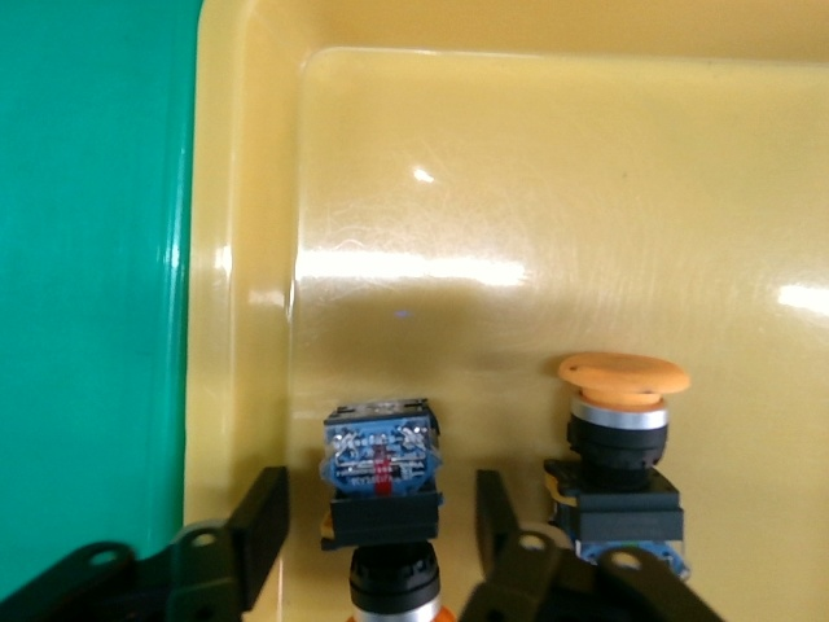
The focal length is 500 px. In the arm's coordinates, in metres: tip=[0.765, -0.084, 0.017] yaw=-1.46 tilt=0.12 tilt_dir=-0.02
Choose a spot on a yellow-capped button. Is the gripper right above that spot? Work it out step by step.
Yellow-capped button: at (378, 498)
Going straight down, the gripper lands at: (384, 495)
Offset right in the picture: about 0.000 m
Offset up in the picture: about 0.005 m
Picture right, in the arm's axes = (cos(yaw), sin(yaw)) = (cos(-1.46), sin(-1.46)) = (0.111, -0.994)
Picture up, in the arm's axes = (-sin(yaw), cos(yaw)) = (0.994, 0.111)
Move = offset right * picture right + offset up * picture up = 0.000 * (0.111, -0.994) + 0.005 * (0.994, 0.111) = (0.005, 0.001) m
New position = tip + move = (0.765, -0.084) + (0.005, 0.001) = (0.770, -0.083) m
Distance to move = sqrt(0.005^2 + 0.001^2) = 0.005 m
Lined up (within 0.02 m)? 0.005 < 0.02, so yes
